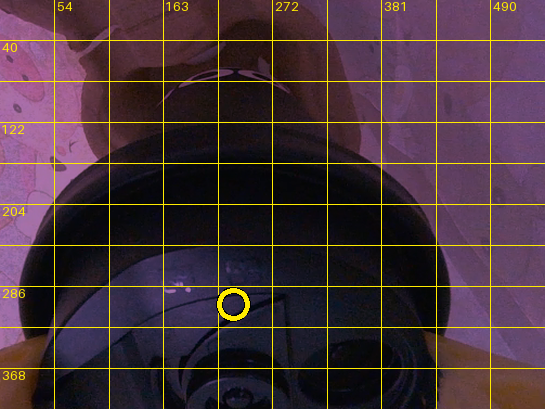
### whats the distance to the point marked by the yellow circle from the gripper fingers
3.5 cm.

